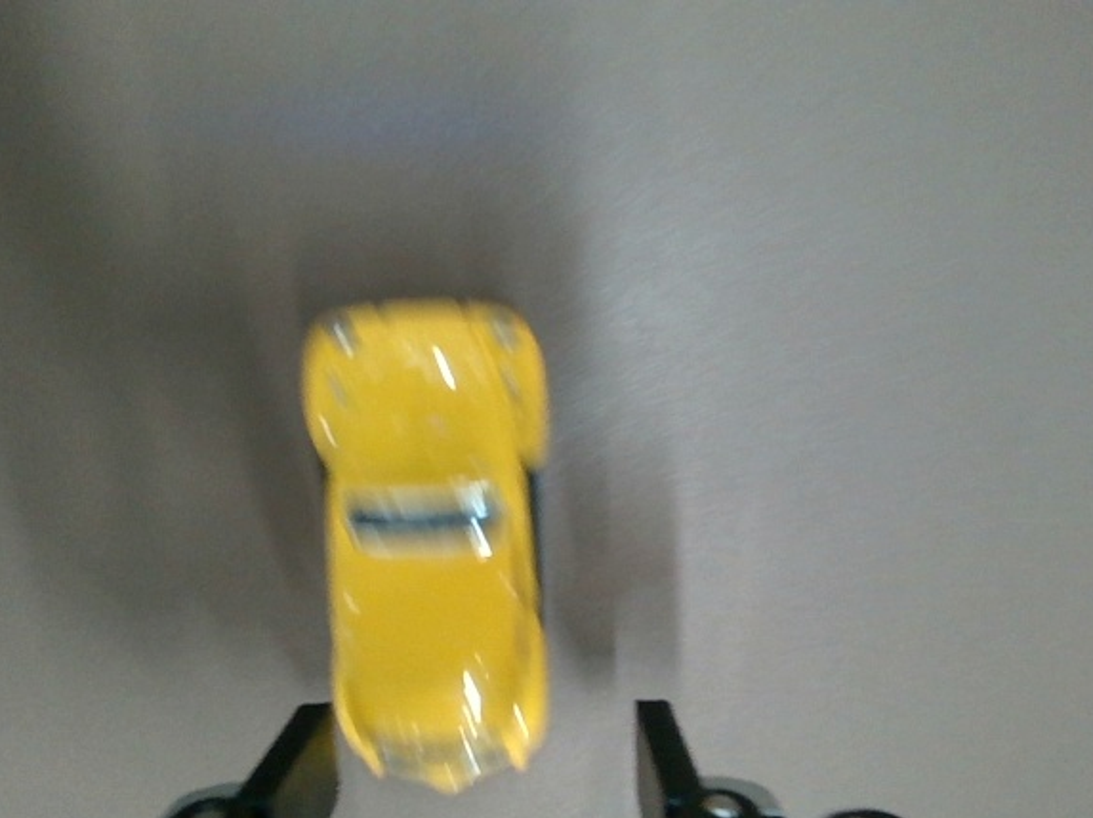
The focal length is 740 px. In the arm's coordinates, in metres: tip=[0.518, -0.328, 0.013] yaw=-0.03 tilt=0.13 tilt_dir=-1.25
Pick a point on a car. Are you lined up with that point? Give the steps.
Car: at (432, 607)
Going straight down, the gripper lands at: (486, 729)
Offset right in the picture ≈ -0.009 m
Offset up in the picture ≈ 0.040 m
Picture right, in the arm's axes = (cos(yaw), sin(yaw)) = (cos(-0.03), sin(-0.03)) = (1.000, -0.030)
Picture up, in the arm's axes = (-sin(yaw), cos(yaw)) = (0.030, 1.000)
Move = offset right * picture right + offset up * picture up = -0.009 * (1.000, -0.030) + 0.040 * (0.030, 1.000) = (-0.008, 0.040) m
Goal = tip + move = (0.518, -0.328) + (-0.008, 0.040) = (0.510, -0.288) m
Distance to move = sqrt((-0.008)^2 + 0.040^2) = 0.041 m
Lined up (within 0.02 m)? 0.041 >= 0.02, so no
